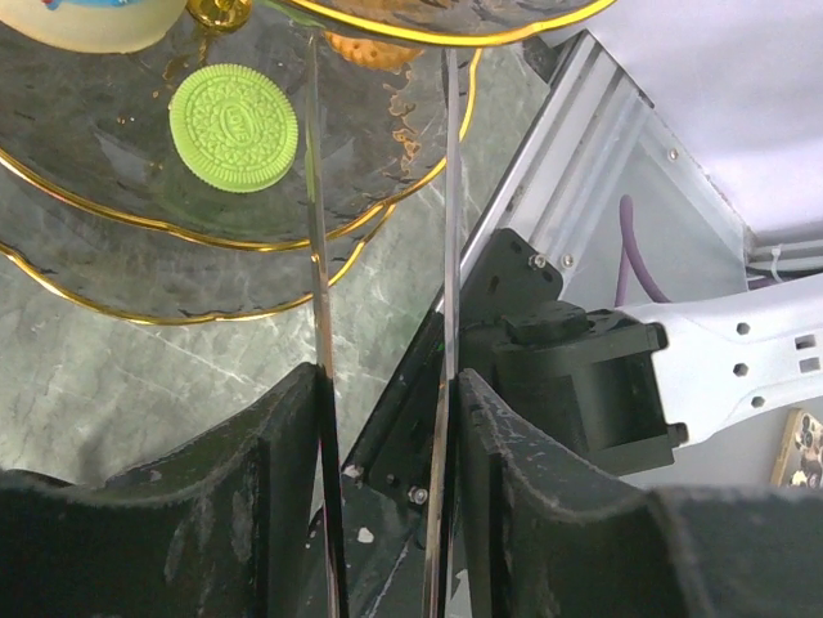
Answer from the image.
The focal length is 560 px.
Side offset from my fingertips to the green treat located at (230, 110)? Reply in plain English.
It comes to 59 millimetres to the left.
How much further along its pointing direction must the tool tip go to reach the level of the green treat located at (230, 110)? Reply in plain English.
That'd be 98 millimetres.
